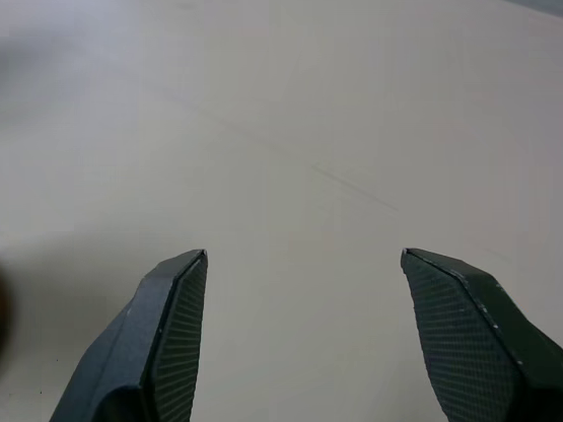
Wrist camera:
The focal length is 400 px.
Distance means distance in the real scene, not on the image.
how far the point at (123, 328) from the point at (248, 126)
No need to be exact. Answer: It's about 0.27 m.
Tell me the distance between the camera and the point at (165, 407). No need to be exact. Answer: I'd estimate 0.06 m.
Looking at this photo, what's the depth of the point at (248, 126)? No need to be exact. Answer: Looks like 0.32 m.
How far away does the point at (337, 189) sit from the point where this was shot? No need to be exact. Answer: It's about 0.29 m away.
Say the depth of the point at (123, 328). No need to be exact. Answer: I'd say 0.07 m.
Checking: how far is the point at (108, 372) from my camera right now? No need to be exact. Answer: 0.06 m or so.
